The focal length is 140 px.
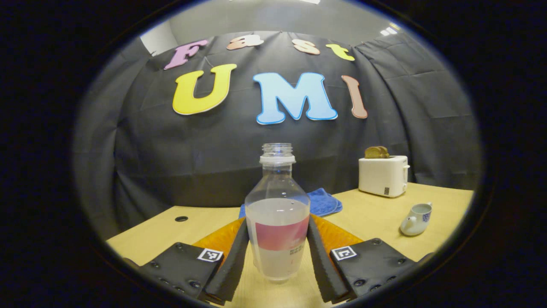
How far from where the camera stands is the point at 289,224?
0.094 metres

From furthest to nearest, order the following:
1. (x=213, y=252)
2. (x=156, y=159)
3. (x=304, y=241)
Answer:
(x=156, y=159)
(x=304, y=241)
(x=213, y=252)

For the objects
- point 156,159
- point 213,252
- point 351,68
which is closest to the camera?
point 213,252

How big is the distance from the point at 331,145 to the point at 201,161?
0.588 metres

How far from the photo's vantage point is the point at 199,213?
18.29 inches

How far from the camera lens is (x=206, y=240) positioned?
0.265 ft

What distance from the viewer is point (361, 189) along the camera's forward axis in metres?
0.524

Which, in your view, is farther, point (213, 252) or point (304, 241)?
point (304, 241)

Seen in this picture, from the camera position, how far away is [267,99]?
56.5 cm

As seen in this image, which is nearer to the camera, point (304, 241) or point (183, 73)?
point (304, 241)

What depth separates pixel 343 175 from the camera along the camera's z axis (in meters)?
0.594

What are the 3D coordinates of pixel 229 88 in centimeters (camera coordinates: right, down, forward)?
(-21.0, -36.4, 55.1)

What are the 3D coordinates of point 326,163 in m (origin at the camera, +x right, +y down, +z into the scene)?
(0.239, 0.035, 0.585)

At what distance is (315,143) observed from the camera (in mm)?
581

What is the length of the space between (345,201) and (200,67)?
1.060 metres

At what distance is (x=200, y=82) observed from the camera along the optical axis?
53.7 cm

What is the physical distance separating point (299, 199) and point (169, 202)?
28.83 inches

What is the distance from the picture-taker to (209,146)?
537 mm

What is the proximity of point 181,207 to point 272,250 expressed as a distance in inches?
25.52

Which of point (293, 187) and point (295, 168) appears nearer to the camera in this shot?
point (293, 187)

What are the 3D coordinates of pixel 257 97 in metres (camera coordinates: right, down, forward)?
(-0.070, -0.303, 0.562)

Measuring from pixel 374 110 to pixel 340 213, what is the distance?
71.8cm

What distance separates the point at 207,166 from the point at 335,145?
58.5cm
